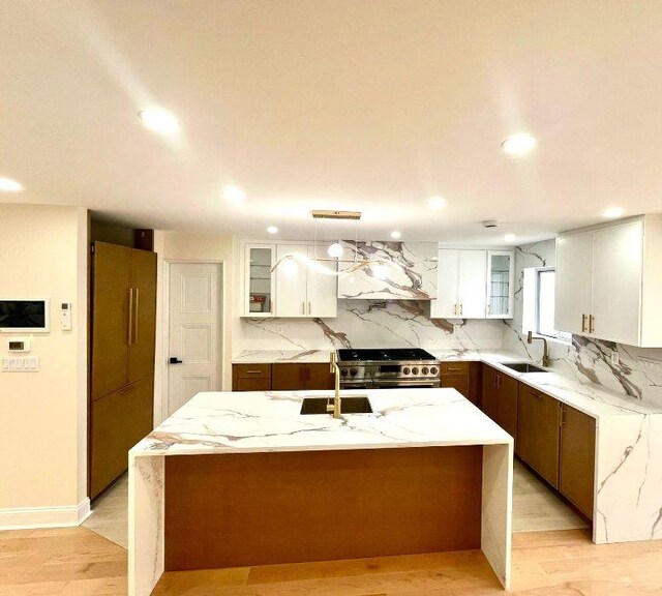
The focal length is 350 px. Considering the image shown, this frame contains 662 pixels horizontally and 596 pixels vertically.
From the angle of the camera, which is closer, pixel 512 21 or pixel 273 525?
pixel 512 21

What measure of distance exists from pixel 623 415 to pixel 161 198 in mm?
3399

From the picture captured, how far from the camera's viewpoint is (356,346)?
446 centimetres

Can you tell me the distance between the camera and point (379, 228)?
3.27 meters

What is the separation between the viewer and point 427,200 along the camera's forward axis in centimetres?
219

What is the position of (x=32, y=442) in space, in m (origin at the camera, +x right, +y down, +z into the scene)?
(-2.13, 1.03, 2.48)

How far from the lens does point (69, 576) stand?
201cm

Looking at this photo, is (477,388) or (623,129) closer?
(623,129)

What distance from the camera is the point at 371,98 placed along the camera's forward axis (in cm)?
104

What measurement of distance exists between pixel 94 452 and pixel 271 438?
1.78 meters

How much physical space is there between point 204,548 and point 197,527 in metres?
0.13

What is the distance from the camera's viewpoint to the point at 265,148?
1.41 m

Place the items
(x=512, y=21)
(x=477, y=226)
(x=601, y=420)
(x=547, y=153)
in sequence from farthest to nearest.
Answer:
(x=477, y=226), (x=601, y=420), (x=547, y=153), (x=512, y=21)

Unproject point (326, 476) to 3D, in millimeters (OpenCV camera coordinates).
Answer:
(-28, 1062, 2066)

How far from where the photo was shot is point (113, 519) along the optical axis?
2537mm

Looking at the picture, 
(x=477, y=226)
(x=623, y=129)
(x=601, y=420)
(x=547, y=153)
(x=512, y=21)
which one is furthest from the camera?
(x=477, y=226)

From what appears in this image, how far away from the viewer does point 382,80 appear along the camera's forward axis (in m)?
0.94

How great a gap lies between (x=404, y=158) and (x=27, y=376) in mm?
2918

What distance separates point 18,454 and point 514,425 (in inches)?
162

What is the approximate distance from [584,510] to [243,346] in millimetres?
3570

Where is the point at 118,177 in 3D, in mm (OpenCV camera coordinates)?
(-1124, -637, 1836)

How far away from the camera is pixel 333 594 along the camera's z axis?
1.84 m

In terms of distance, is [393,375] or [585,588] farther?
[393,375]
